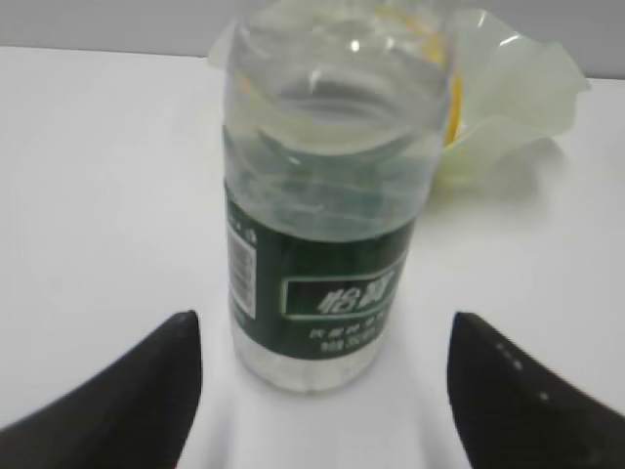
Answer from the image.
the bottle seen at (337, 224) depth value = 11.9 cm
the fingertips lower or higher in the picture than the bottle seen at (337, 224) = lower
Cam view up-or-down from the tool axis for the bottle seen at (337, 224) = up
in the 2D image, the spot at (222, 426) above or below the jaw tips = below
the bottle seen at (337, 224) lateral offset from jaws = right 0.3 cm
